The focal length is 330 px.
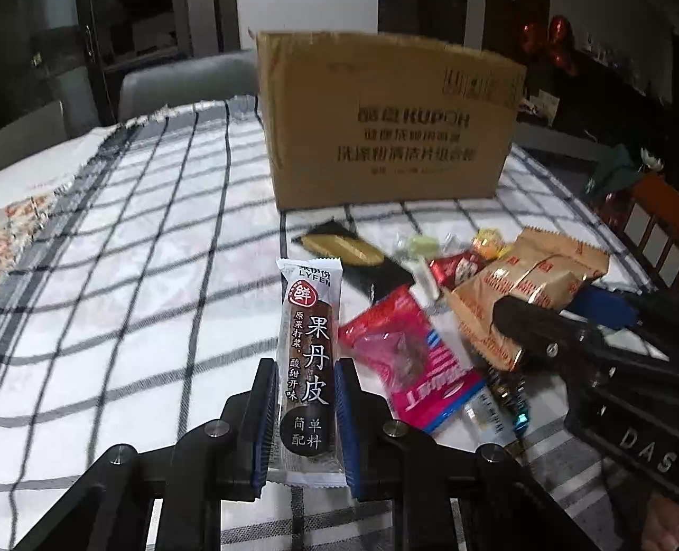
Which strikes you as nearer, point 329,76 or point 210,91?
point 329,76

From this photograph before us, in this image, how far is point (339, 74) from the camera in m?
0.201

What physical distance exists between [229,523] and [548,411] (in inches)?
7.48

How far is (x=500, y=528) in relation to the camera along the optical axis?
47 millimetres

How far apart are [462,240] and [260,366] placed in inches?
8.69

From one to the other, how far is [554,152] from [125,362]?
9.894ft

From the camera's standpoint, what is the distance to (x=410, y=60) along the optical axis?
0.663ft

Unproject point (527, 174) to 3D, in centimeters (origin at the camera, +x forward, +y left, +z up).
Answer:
(39.1, -26.9, 14.3)

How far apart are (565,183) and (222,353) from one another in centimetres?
280.8

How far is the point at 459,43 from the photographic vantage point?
2.128 meters

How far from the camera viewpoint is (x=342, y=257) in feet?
0.753

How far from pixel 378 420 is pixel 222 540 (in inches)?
4.19

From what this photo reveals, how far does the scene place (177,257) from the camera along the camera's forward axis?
239 mm

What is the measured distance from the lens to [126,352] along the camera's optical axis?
0.569 feet

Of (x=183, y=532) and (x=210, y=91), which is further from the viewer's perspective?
(x=210, y=91)

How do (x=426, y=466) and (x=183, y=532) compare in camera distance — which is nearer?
(x=183, y=532)

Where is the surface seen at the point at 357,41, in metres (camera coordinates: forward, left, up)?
(0.185, -0.018, 0.165)

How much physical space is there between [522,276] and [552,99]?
2.791m

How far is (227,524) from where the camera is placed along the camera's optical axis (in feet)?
0.369

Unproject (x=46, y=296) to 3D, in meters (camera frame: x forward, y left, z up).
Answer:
(0.200, 0.256, -0.016)

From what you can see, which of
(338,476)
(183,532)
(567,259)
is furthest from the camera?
(567,259)

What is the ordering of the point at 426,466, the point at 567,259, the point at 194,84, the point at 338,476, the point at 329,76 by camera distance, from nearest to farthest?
the point at 426,466 < the point at 338,476 < the point at 567,259 < the point at 329,76 < the point at 194,84

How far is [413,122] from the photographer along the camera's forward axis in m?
0.242
